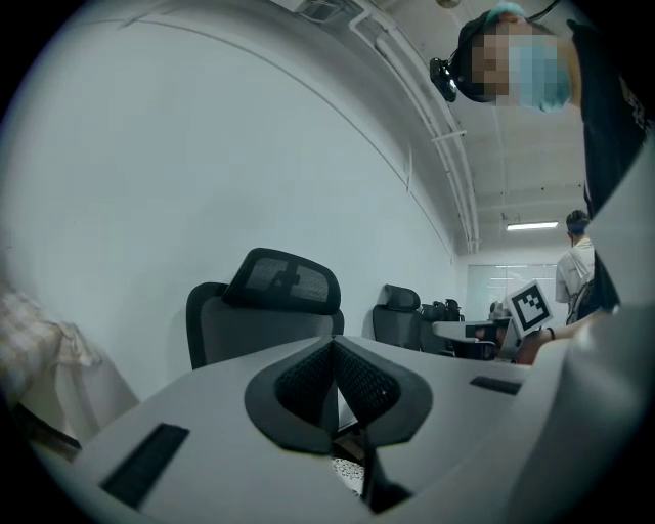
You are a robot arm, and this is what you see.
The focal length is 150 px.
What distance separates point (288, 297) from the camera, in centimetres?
I'd say 46.1 cm.
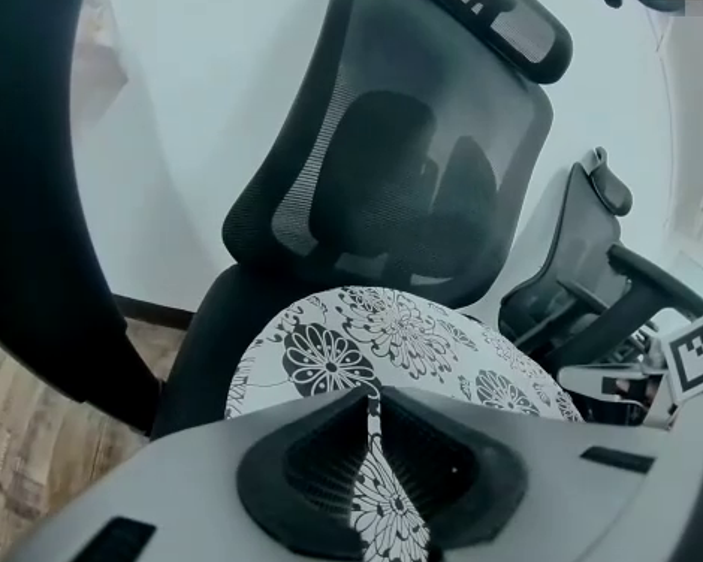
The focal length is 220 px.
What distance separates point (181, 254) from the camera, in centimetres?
I'd say 45.5 cm.
